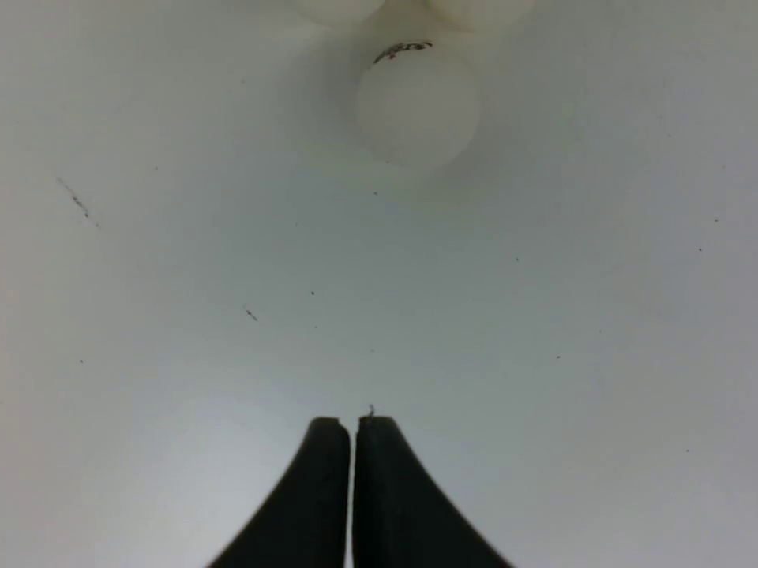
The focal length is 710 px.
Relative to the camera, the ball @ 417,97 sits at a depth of 21.5 centimetres.
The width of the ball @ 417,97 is 3.8 centimetres.
